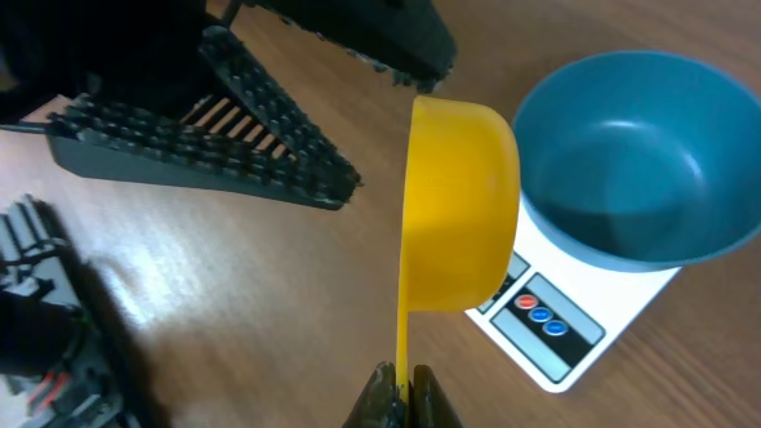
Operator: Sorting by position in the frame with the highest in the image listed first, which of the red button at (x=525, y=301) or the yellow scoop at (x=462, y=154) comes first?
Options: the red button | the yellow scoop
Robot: the yellow scoop
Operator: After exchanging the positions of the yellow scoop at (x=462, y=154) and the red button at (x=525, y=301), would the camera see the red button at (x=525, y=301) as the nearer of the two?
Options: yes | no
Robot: yes
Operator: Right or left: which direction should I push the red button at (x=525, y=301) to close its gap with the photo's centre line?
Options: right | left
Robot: left
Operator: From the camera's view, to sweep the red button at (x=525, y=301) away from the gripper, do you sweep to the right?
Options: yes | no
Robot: yes
